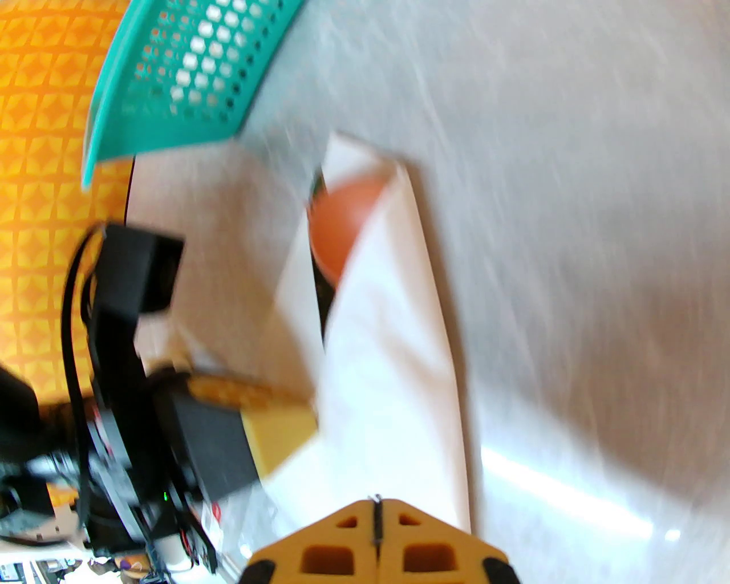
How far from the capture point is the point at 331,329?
0.159m

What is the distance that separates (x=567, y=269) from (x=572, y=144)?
1.58 inches

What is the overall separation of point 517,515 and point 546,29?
17.6 centimetres

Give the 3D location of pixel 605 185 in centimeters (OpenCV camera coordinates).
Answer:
(7.0, -3.9, 9.3)

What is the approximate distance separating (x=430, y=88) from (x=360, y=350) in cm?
11.0

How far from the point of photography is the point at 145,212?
39.5 centimetres

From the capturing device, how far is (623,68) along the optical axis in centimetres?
8.0

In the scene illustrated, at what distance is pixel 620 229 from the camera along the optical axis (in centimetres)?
9.2

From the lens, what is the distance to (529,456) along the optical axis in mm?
115

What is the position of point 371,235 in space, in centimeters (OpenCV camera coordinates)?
(0.0, -2.8, 13.7)

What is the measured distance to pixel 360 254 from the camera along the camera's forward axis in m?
0.140

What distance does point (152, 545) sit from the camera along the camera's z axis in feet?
2.145

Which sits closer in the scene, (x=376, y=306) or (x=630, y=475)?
(x=630, y=475)

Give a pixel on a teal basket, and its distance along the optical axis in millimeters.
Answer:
(189,74), 163 millimeters

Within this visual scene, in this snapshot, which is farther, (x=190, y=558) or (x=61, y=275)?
(x=61, y=275)

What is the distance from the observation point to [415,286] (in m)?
0.136

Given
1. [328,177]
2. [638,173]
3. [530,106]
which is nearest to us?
[638,173]

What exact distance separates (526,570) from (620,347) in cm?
9.3

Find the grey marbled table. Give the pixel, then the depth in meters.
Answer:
(570, 171), 0.100 meters

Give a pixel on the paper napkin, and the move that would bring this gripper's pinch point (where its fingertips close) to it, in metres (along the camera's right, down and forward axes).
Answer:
(393, 365), offset (0.006, -0.029, 0.055)

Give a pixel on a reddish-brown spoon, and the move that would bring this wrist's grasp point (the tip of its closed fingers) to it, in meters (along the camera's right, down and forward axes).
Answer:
[343, 228], offset (-0.012, -0.081, 0.051)
